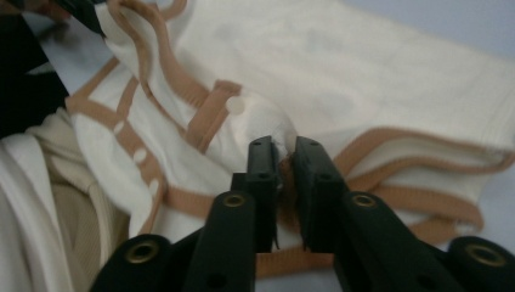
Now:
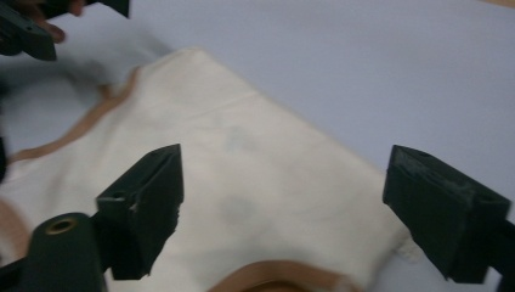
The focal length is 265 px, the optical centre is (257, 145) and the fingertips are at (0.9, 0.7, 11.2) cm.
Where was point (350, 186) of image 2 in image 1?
[462, 72]
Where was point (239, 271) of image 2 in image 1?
[356, 142]
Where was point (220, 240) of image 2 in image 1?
[323, 129]
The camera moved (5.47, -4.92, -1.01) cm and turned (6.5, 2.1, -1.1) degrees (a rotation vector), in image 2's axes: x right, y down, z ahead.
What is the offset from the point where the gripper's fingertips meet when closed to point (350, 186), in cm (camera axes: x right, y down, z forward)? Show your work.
In image 1: (462, 72)
Lens distortion: small
With the camera's turn undone = (462, 72) rotated by (-6.5, -2.1, 1.1) degrees = (443, 109)
Parallax in x = 443 - 350 = 93 px
Pixels from centre = 443 - 257 = 186 px
Depth = (focal length × move right - pixels from centre × move ahead) / parallax = (265 × 5.47 - 186 × (-1.01)) / 93 = (1449.55 - (-187.86)) / 93 = 1637.41 / 93 = 17.6 cm
Right of the camera = (x - centre x) × depth / focal length = (350 - 257) × 17.6 / 265 = 6.2 cm
Down from the camera = (y - centre y) × depth / focal length = (186 - 145) × 17.6 / 265 = 2.7 cm
Offset = (right, down, depth) - fingertips = (6.2, 2.7, 17.6) - (0.9, 0.7, 11.2) = (5.3, 2.0, 6.4) cm
Between the fingers? no
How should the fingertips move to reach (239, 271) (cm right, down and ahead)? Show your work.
In image 1: (356, 142)
Lens distortion: small
With the camera's turn undone = (356, 142) rotated by (-6.5, -2.1, 1.1) degrees = (345, 174)
Parallax in x = 345 - 239 = 106 px
Pixels from centre = 345 - 257 = 88 px
Depth = (focal length × move right - pixels from centre × move ahead) / parallax = (265 × 5.47 - 88 × (-1.01)) / 106 = (1449.55 - (-88.88)) / 106 = 1538.43 / 106 = 14.5 cm
Right of the camera = (x - centre x) × depth / focal length = (239 - 257) × 14.5 / 265 = -1.0 cm
Down from the camera = (y - centre y) × depth / focal length = (271 - 145) × 14.5 / 265 = 6.9 cm
Offset = (right, down, depth) - fingertips = (-1.0, 6.9, 14.5) - (0.9, 0.7, 11.2) = (-1.9, 6.2, 3.3) cm
Between the fingers? no
